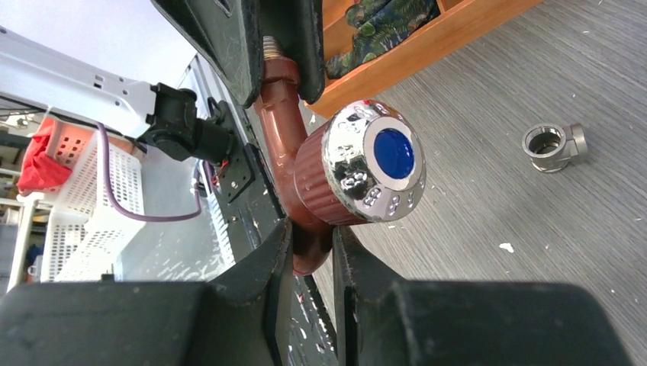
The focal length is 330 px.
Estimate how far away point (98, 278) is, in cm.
80.1
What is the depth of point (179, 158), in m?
0.498
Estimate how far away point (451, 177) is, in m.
0.307
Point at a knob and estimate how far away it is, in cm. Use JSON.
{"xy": [360, 171], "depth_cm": 9.2}
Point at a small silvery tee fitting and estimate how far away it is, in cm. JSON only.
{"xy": [553, 144], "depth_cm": 23.2}
